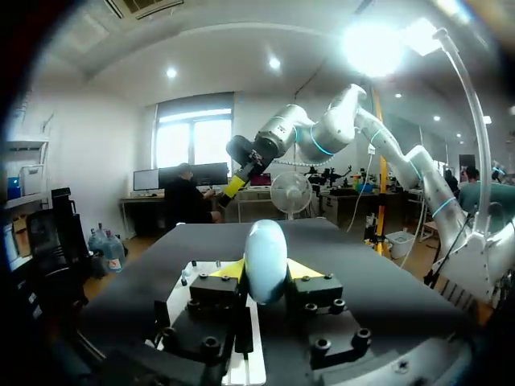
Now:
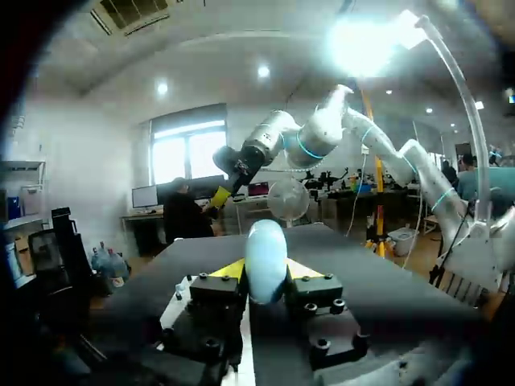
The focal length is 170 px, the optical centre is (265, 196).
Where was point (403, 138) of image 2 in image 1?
[409, 143]
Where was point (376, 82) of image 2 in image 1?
[386, 84]
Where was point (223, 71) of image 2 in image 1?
[234, 59]
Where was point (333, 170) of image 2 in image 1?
[337, 167]
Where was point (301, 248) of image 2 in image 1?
[302, 243]
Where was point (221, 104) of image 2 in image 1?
[230, 93]
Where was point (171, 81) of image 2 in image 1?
[181, 67]
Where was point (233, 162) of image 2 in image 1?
[247, 152]
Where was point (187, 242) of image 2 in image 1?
[187, 228]
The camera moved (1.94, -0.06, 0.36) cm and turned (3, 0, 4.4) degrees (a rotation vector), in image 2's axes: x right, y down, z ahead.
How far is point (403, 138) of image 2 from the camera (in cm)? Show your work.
In image 1: (409, 143)
Lens distortion: too large to triangulate
Depth ≈ 268.9 cm
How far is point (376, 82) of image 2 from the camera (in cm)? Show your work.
In image 1: (386, 84)
Lens distortion: too large to triangulate
Depth ≈ 198.6 cm
